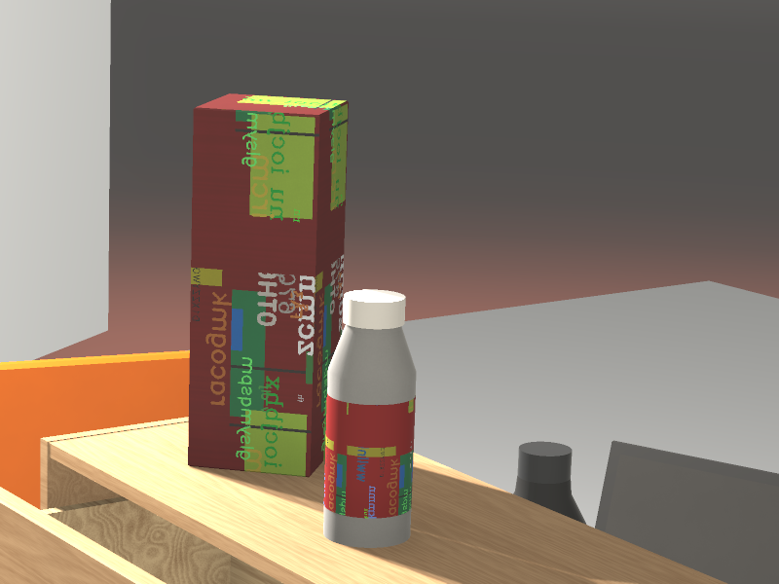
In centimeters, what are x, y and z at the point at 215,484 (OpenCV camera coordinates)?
(-9.2, 10.1, 118.1)

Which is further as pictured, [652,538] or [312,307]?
[652,538]

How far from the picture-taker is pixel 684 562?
1613 millimetres

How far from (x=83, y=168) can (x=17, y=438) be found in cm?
371.7

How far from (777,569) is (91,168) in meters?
4.95

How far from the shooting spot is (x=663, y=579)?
105.6 cm

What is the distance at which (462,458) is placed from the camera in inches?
211.55

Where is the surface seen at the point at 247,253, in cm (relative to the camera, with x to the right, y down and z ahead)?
(-7.5, -2.0, 118.1)

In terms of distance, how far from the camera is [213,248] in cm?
118.4

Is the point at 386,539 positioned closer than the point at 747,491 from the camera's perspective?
Yes

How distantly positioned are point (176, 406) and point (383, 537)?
65.99 inches

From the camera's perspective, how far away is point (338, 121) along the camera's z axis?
3.939 feet

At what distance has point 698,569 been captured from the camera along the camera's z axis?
5.271 ft

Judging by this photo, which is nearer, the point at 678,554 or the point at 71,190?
the point at 678,554

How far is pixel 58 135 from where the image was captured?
6183mm

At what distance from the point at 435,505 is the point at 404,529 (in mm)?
64

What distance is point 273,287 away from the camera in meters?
1.18
